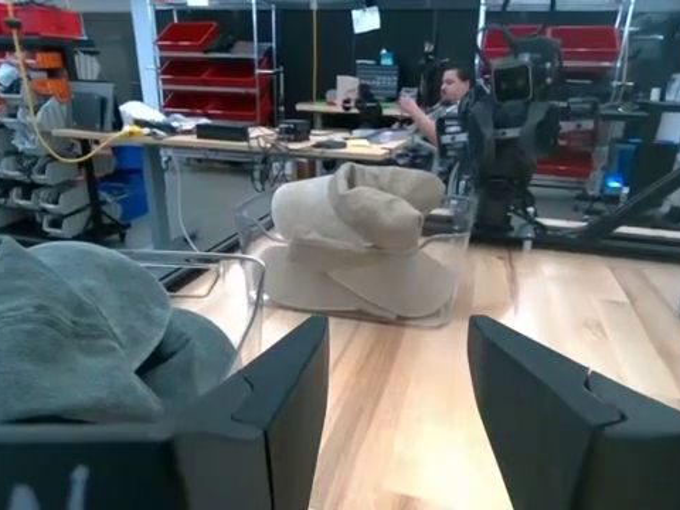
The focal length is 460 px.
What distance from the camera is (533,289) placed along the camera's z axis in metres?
0.559

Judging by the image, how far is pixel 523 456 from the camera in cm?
7.6

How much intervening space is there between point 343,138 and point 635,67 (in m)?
2.667

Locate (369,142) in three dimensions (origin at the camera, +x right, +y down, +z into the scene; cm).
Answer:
(14.6, -55.7, 227.3)

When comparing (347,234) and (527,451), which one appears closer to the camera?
(527,451)

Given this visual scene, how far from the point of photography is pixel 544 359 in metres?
0.078

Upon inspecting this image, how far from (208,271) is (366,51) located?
3.865 metres

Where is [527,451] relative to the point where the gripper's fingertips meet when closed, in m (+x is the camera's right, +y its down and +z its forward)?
(0.017, 0.013, -0.034)

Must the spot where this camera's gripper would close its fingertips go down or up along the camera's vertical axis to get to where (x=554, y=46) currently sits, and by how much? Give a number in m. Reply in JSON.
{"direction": "up", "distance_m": 0.282}

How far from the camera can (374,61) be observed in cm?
399.8

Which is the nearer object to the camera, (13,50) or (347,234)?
(347,234)

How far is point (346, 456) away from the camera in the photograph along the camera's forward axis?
30.6 centimetres

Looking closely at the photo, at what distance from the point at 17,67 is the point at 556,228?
9.998 feet

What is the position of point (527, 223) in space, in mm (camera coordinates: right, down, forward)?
(302, -51, 724)

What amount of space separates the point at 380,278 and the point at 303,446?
38.5 centimetres

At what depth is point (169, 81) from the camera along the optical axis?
4192mm

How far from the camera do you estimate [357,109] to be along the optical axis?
338.0cm

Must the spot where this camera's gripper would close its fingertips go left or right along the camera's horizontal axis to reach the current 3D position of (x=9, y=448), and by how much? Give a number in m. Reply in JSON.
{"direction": "left", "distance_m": 0.041}

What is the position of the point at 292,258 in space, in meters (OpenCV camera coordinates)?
(-0.049, 0.004, 0.479)

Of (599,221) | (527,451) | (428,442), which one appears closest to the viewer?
(527,451)

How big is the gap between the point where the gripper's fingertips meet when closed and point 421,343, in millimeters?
343

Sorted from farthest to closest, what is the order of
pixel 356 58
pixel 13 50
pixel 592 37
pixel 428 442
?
pixel 356 58 > pixel 592 37 > pixel 13 50 > pixel 428 442

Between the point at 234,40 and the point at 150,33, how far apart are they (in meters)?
0.824

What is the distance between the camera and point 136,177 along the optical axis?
3480mm

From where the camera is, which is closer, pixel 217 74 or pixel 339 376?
pixel 339 376

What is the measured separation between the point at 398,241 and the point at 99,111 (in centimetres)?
263.7

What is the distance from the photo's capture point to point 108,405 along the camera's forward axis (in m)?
0.170
